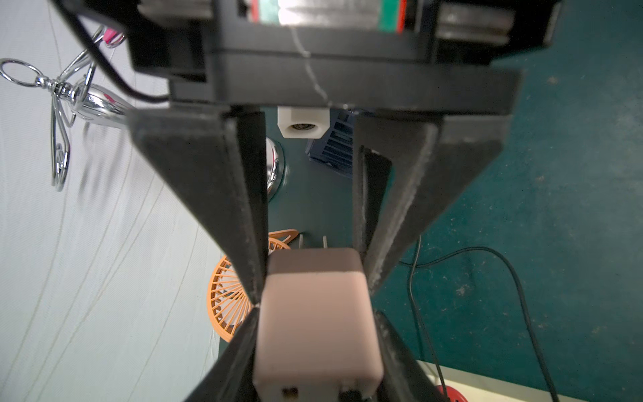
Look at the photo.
The distance from the camera to the pinkish plug block at 316,347 is 7.3 centimeters.
In this photo, of point 355,195 and point 293,389, the one closer to the camera is point 293,389.
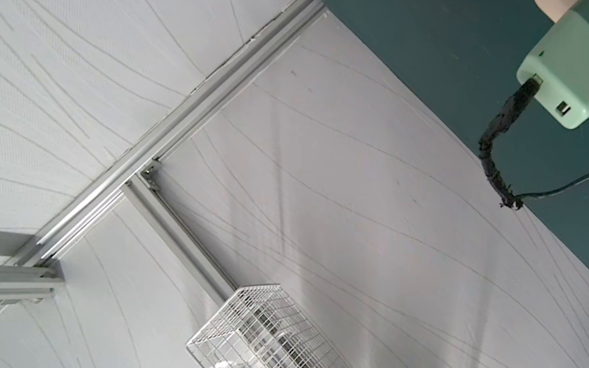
The distance from the camera to the mint-green adapter at 578,61 is 18.1 centimeters.
In this photo, of point 74,41 and point 467,0, the one closer to the camera is point 467,0.
